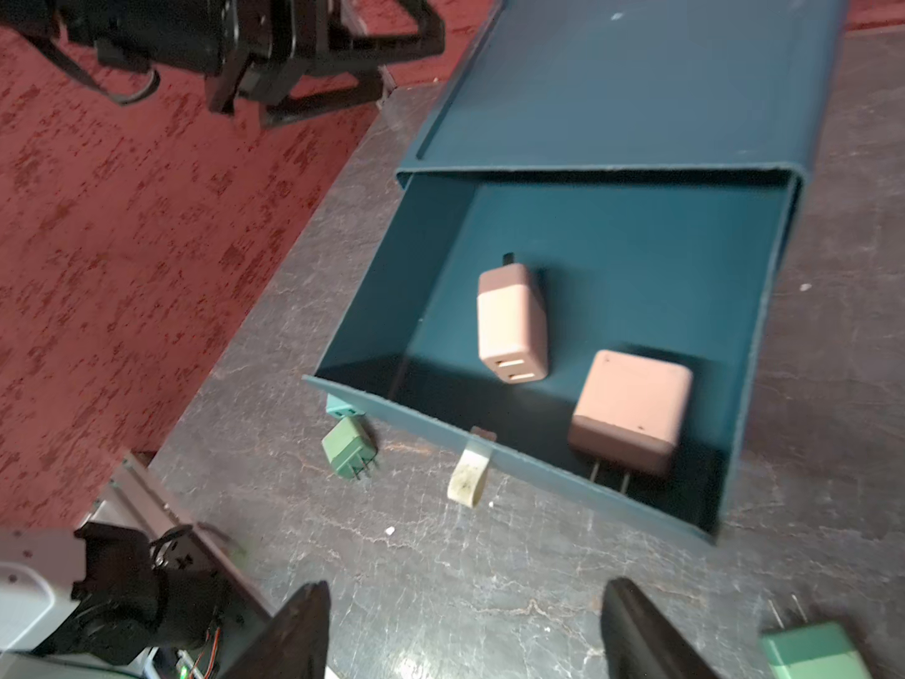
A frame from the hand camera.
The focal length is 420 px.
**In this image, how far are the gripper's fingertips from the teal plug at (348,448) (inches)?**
13.6

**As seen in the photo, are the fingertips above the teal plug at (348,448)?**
no

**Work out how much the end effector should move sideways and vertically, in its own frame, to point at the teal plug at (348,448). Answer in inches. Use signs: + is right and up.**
(-4.5, -6.6)

